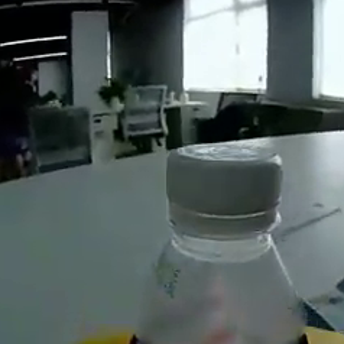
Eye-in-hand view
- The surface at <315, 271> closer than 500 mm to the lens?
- Yes
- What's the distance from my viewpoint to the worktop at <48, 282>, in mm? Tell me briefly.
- Close to 327 mm.
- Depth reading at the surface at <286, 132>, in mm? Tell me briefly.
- Roughly 2576 mm from the viewpoint.
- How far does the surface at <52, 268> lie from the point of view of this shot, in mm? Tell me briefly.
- 356 mm or so.
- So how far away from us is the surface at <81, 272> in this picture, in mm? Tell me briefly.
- It's 346 mm away.
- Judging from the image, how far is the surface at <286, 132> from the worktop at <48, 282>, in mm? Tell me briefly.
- I'd say 2579 mm.
